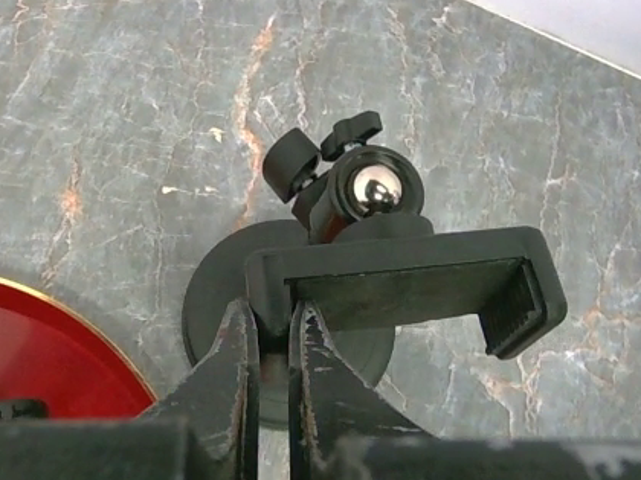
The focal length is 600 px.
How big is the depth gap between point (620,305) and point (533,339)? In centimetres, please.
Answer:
20.6
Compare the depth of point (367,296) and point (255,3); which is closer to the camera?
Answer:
point (367,296)
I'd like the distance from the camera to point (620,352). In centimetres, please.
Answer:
34.2
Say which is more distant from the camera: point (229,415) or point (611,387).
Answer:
point (611,387)
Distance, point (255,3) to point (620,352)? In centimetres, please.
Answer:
31.7
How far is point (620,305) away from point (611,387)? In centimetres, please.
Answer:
4.9
